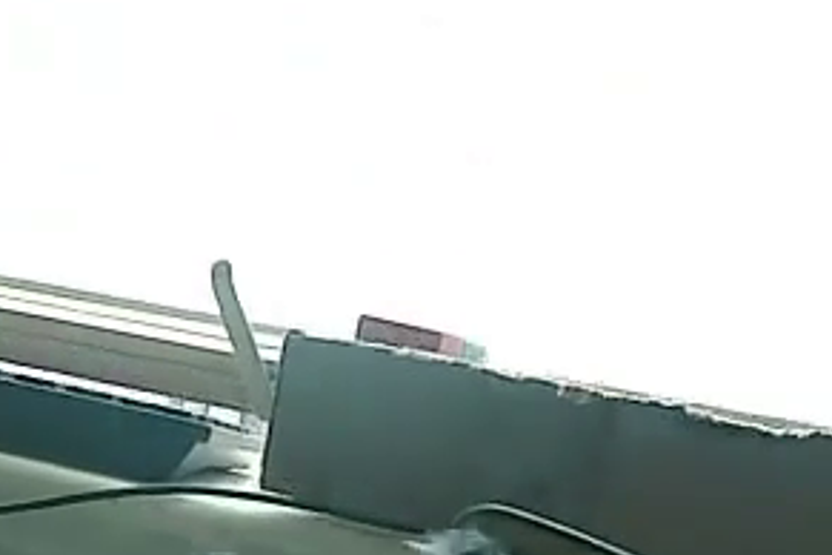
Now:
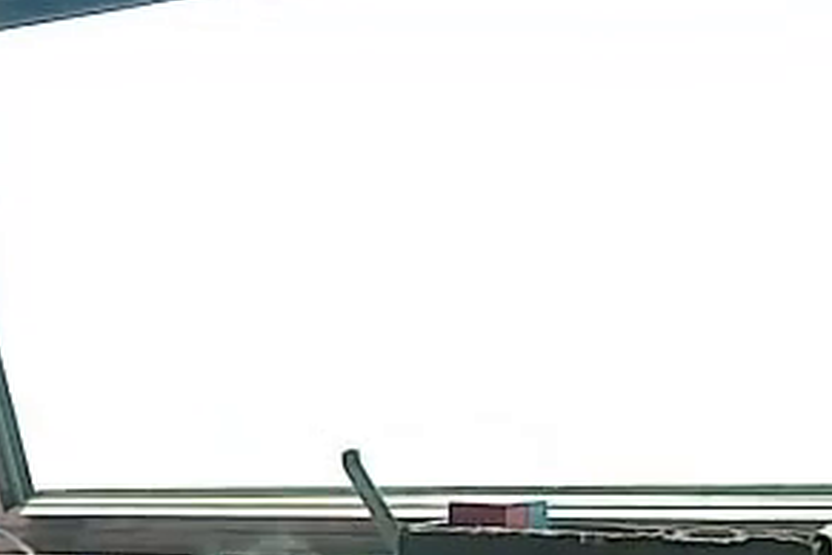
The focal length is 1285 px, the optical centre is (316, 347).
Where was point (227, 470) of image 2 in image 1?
[69, 271]
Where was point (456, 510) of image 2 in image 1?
[368, 326]
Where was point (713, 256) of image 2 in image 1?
[721, 116]
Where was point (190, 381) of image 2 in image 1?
[44, 151]
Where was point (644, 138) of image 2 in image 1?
out of view
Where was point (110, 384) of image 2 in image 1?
out of view
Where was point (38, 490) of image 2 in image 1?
out of view
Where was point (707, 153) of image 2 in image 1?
out of view
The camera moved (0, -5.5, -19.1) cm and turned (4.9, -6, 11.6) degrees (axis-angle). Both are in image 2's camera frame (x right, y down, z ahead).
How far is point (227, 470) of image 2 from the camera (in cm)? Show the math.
Same point in image 1: (69, 271)
Lens distortion: small
With the camera's turn undone = (69, 271) rotated by (-4.9, 6, -11.6) degrees = (206, 418)
Shift in y = 418 - 470 = -52 px
Pixels from centre = 418 - 347 = 71 px
Depth = (focal length * move down - pixels from centre * move ahead) / shift = (1285 * (-5.5) - 71 * (-19.1)) / (-52) = (-7067.5 - (-1356.1)) / (-52) = -5711.4 / (-52) = 109.8 cm
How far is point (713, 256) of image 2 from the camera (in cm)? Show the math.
Same point in image 1: (721, 116)
Lens distortion: small
With the camera's turn undone = (721, 116) rotated by (-4.9, 6, -11.6) degrees = (821, 129)
Shift in y = 129 - 256 = -127 px
Pixels from centre = 129 - 347 = -218 px
Depth = (focal length * move down - pixels from centre * move ahead) / shift = (1285 * (-5.5) - (-218) * (-19.1)) / (-127) = (-7067.5 - 4163.8) / (-127) = -11231.3 / (-127) = 88.4 cm
